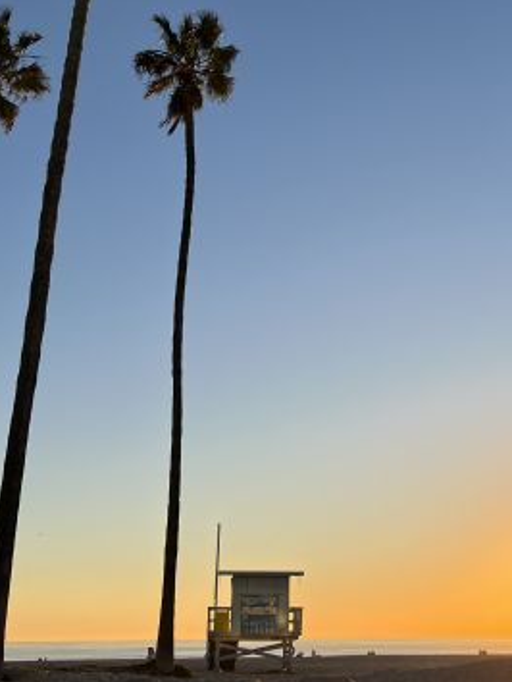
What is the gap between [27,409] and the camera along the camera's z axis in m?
21.2

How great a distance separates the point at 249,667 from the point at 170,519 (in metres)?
12.3

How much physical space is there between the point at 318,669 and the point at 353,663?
428 cm

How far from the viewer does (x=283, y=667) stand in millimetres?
30460

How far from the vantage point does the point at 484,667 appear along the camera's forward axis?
785 inches

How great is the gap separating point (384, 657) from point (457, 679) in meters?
21.0

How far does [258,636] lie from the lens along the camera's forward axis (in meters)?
31.1

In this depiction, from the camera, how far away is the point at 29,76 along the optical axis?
33.4 meters

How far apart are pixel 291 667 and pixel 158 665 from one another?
6480 mm

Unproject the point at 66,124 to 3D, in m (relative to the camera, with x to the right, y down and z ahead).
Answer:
(-4.47, -5.13, 23.10)

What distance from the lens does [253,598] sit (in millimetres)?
31379

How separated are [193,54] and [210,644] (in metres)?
19.4

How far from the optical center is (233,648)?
106 feet

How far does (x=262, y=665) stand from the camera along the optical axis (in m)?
39.6

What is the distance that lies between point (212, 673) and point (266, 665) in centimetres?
1025

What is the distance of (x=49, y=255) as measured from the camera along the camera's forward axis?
2216 cm

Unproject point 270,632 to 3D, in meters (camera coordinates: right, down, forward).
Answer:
(0.49, 8.84, 31.11)

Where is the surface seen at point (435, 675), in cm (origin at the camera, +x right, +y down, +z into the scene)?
(356, 651, 1980)
